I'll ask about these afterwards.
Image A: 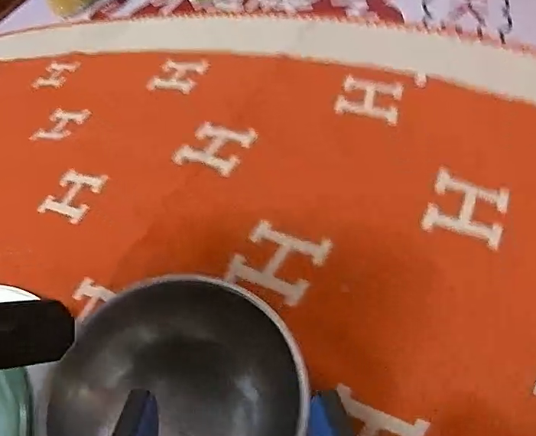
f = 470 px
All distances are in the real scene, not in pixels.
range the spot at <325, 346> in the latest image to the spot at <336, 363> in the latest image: 1.0 cm
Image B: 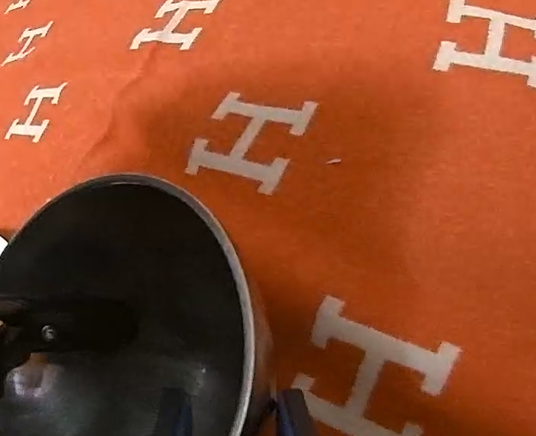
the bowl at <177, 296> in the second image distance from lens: 15.2 cm
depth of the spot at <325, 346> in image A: 21.8 cm
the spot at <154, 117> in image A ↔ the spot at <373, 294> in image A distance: 23.0 cm
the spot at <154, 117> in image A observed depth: 36.5 cm
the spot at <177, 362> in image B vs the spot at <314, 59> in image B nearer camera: the spot at <177, 362> in image B
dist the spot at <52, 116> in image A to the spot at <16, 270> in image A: 18.0 cm
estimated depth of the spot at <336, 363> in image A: 21.2 cm
